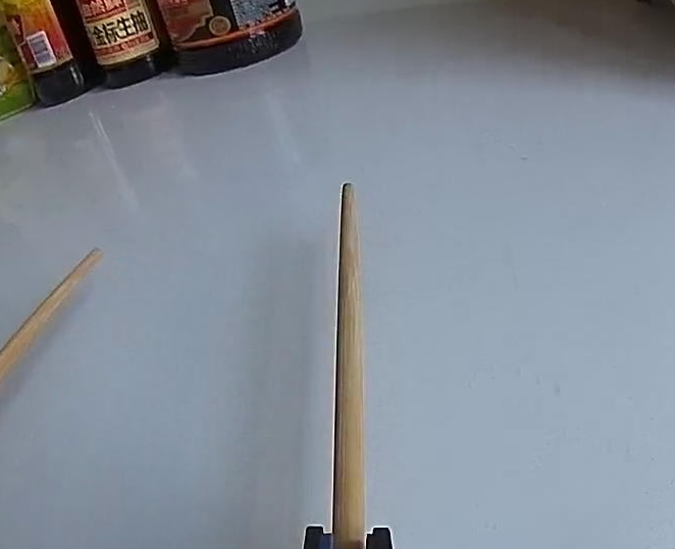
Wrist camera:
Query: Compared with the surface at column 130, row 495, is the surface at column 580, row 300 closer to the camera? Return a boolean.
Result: False
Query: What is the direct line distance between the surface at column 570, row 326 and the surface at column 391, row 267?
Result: 6.9 cm.
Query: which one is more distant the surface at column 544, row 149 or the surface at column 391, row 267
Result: The surface at column 544, row 149.
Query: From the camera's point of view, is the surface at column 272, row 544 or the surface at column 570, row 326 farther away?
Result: The surface at column 570, row 326.
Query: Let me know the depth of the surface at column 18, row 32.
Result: 45.6 cm.
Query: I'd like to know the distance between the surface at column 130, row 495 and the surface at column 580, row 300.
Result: 15.7 cm.
